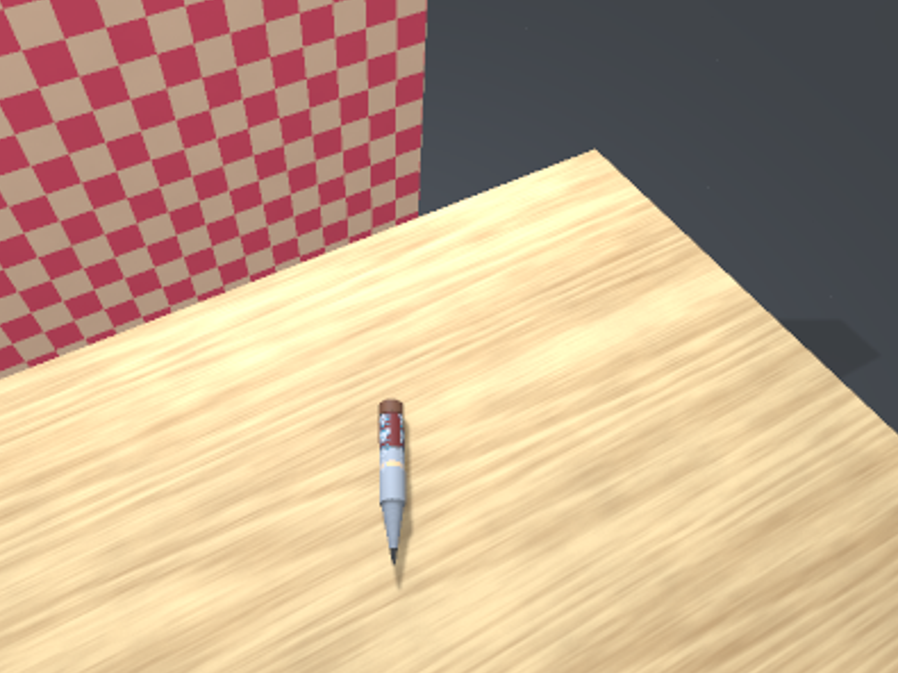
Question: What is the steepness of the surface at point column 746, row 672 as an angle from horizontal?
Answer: 0°

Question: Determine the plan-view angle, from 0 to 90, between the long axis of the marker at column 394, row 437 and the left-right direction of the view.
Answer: 87°

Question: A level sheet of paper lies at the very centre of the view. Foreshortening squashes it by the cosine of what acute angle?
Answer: 37°

